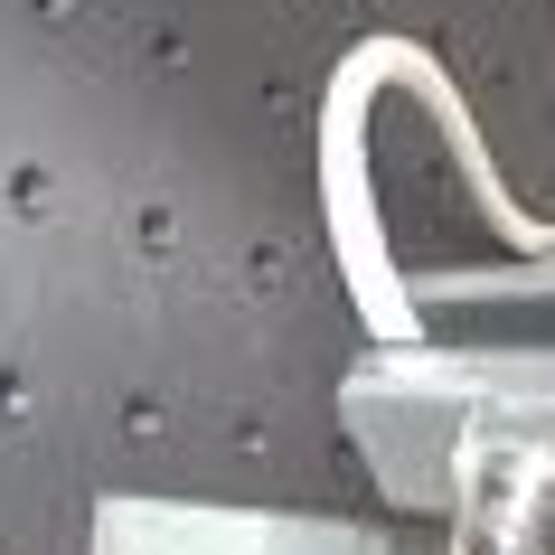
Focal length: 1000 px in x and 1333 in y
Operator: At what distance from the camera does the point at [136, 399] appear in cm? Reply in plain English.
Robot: That's 16.9 centimeters.
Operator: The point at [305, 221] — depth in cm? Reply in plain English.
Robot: Roughly 19.5 centimeters from the viewpoint.
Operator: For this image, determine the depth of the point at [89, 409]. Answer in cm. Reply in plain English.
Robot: About 16.1 centimeters.
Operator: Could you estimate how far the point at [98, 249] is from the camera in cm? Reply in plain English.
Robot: 16.4 centimeters.
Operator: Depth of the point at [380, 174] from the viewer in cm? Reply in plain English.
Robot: About 21.0 centimeters from the camera.
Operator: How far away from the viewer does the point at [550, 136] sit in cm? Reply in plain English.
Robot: Roughly 25.3 centimeters.
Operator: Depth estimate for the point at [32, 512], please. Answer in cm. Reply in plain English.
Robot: Somewhere near 15.3 centimeters.
